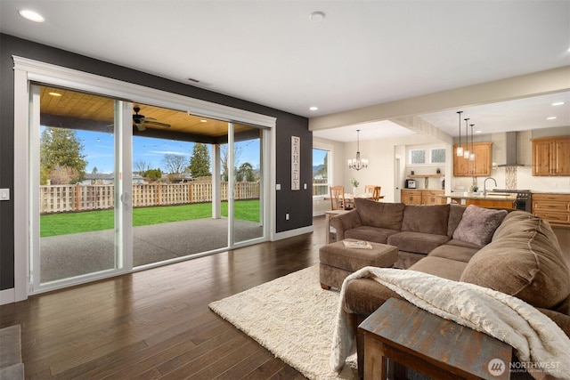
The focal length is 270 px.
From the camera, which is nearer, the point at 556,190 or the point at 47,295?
the point at 47,295

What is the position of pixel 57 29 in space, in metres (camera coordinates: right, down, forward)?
(-2.14, -1.51, 2.54)

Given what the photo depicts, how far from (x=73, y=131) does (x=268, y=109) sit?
313 centimetres

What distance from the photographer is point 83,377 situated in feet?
5.53

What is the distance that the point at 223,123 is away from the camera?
268 inches

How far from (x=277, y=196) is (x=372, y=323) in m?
4.32

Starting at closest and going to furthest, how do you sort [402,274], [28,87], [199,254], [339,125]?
1. [402,274]
2. [28,87]
3. [199,254]
4. [339,125]

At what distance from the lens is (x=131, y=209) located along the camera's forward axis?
11.6 ft

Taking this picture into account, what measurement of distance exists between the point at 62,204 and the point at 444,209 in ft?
16.0

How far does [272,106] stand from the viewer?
5.21 m

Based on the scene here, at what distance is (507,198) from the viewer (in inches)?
208

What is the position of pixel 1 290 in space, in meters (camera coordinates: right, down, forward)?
(-2.76, 0.98, 2.63)

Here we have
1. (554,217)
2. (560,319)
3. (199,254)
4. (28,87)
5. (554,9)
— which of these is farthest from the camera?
(554,217)

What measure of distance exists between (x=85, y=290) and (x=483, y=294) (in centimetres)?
362

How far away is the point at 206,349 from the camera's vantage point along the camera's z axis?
1.97 metres

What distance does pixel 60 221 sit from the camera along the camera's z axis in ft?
10.2

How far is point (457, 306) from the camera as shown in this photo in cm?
116

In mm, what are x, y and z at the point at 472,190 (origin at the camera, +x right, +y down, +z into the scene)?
(4497, 0, 6469)

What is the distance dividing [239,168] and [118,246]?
2247 millimetres

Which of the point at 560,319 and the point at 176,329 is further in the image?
the point at 176,329

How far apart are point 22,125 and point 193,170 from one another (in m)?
7.12

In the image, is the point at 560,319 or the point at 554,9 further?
the point at 554,9

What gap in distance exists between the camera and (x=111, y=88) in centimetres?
323
